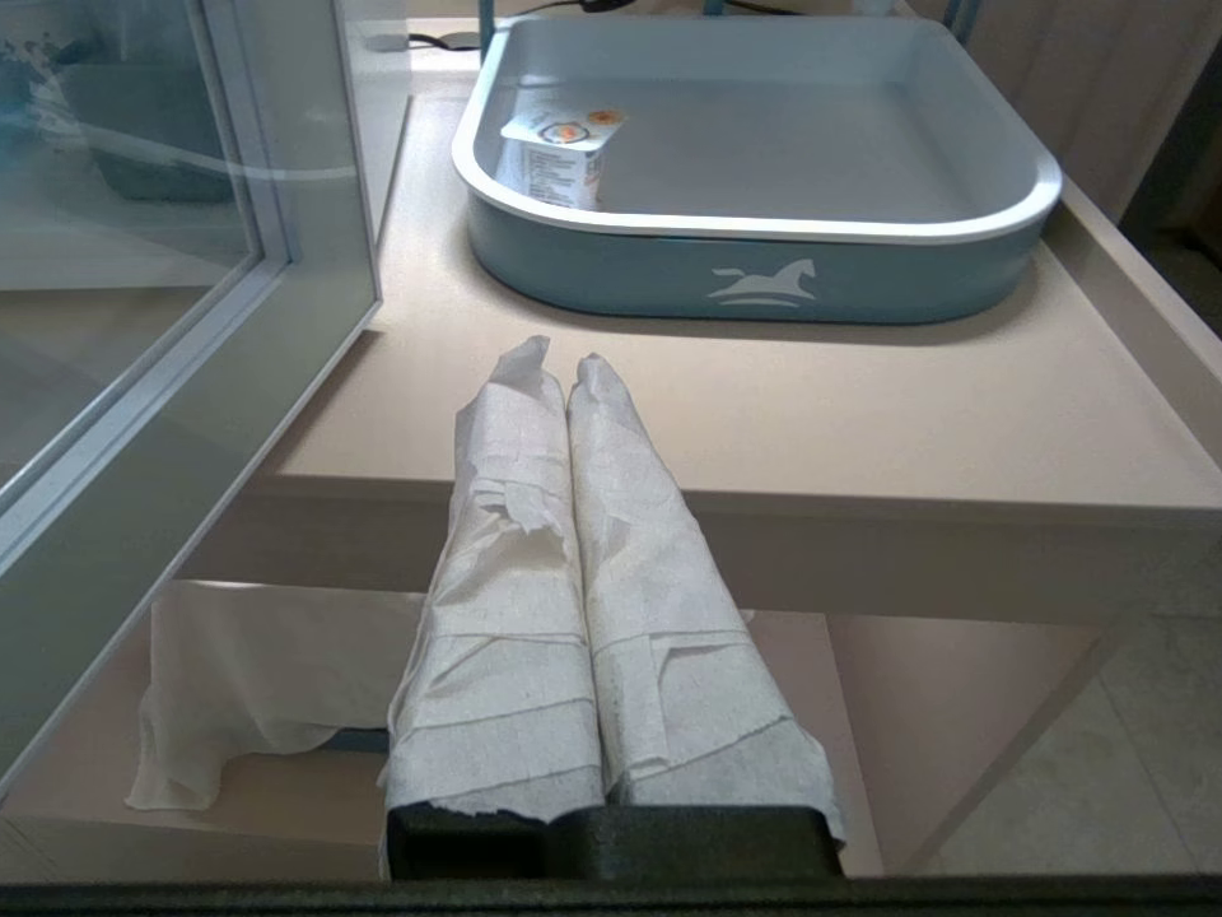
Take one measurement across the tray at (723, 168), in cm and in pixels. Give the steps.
True span ≈ 34.7 cm
Opposite edges: (454, 164), (1059, 173)
Span in the image = √((1059 − 454)² + (173 − 164)²) = 605 px
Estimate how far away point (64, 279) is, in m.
0.484
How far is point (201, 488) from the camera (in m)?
0.341
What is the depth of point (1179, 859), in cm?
110.3
